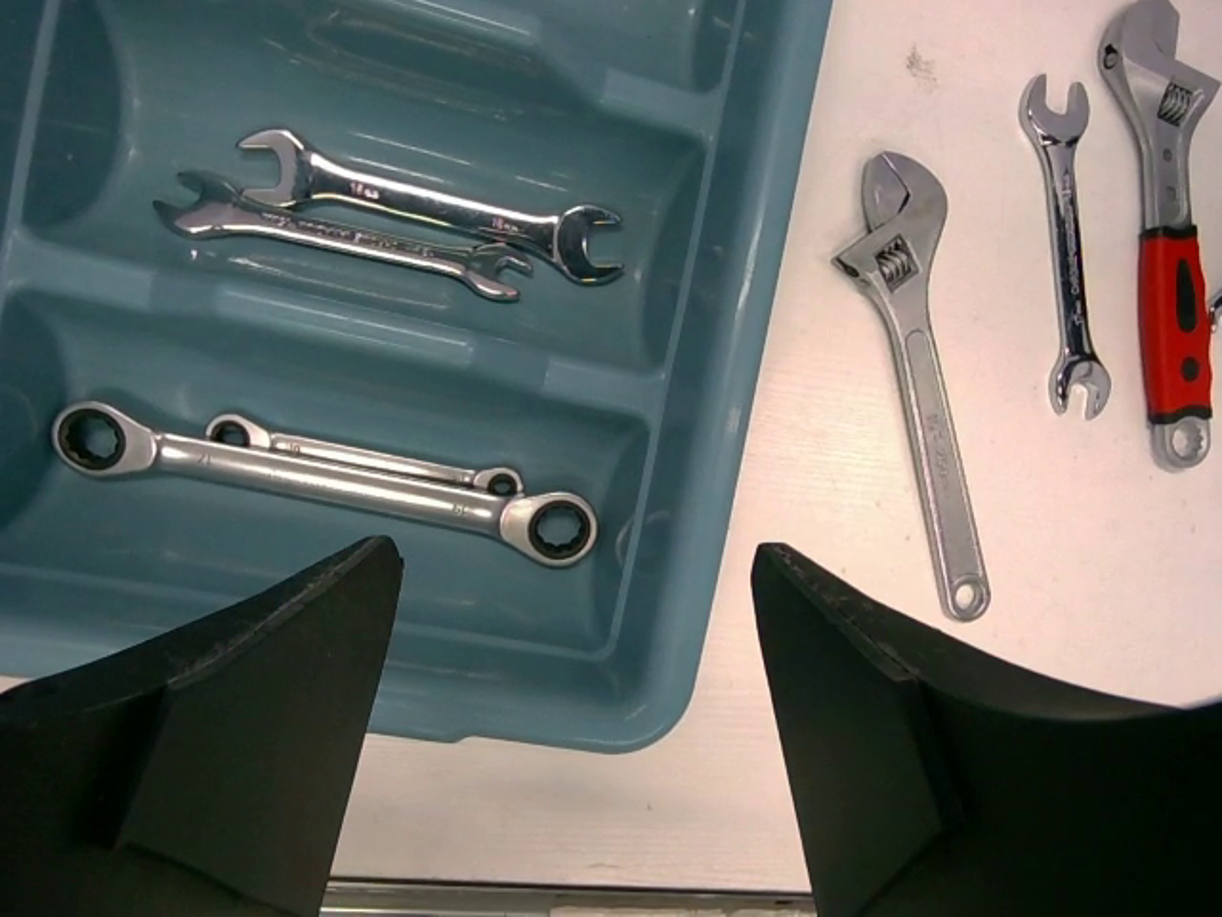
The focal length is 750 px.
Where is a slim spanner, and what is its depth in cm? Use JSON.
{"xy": [1066, 249], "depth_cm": 39.9}
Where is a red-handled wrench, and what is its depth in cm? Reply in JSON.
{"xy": [1169, 268], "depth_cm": 39.7}
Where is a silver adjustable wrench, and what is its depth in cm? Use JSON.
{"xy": [919, 383], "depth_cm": 38.0}
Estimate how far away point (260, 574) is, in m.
0.327
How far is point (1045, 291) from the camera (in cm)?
40.0
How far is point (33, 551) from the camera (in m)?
0.298
